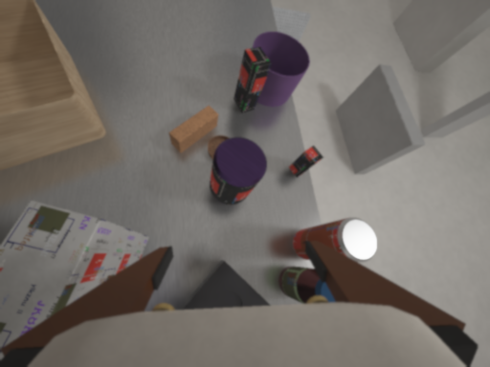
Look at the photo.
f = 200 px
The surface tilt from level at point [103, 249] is 90°.
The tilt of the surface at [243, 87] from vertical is 0°.
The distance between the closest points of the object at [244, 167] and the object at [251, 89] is 0.127 m.
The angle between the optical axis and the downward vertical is 23°.
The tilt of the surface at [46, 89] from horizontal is 0°.
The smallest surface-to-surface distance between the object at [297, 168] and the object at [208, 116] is 0.166 m.
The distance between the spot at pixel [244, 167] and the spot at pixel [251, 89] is 0.183 m.
